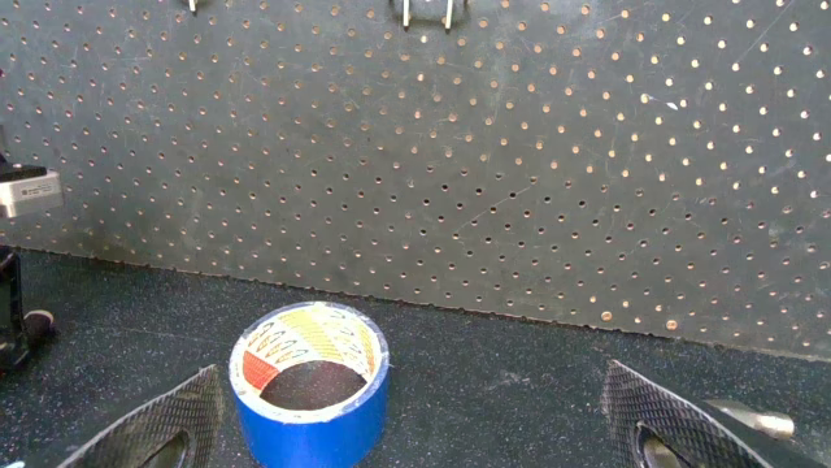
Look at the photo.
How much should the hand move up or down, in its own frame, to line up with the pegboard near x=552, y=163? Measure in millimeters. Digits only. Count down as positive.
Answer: 23
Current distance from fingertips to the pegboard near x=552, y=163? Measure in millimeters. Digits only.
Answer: 242
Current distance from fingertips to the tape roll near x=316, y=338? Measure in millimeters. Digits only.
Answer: 212
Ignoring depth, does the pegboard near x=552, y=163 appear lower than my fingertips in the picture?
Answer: no
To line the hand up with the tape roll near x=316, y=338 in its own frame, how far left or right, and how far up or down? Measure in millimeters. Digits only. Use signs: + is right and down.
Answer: -71, 128
